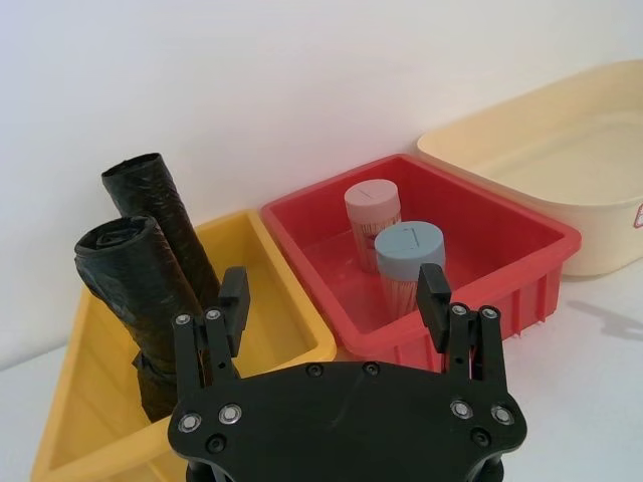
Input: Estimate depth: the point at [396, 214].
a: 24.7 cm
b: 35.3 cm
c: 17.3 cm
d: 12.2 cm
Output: b
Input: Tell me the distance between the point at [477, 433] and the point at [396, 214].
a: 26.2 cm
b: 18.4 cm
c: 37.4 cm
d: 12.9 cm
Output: a
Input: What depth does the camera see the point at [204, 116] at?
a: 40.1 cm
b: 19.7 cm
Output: a
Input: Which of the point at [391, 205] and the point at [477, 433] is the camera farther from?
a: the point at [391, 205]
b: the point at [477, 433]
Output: a
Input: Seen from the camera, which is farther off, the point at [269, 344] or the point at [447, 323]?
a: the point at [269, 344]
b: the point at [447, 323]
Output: a
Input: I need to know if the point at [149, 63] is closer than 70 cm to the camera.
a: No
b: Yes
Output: b
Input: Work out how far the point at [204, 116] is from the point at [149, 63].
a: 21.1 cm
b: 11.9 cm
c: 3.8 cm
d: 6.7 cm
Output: d
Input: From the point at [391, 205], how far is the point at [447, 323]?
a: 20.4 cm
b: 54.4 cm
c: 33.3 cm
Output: a
